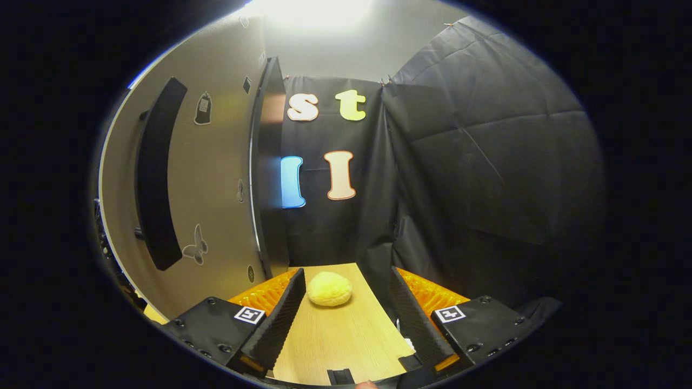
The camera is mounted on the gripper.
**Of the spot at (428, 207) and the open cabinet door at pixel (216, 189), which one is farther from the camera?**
spot at (428, 207)

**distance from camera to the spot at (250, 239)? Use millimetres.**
324

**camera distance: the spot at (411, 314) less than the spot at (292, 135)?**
Yep

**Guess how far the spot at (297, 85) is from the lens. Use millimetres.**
803

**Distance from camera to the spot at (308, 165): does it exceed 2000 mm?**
Nope

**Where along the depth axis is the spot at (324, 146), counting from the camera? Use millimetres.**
871

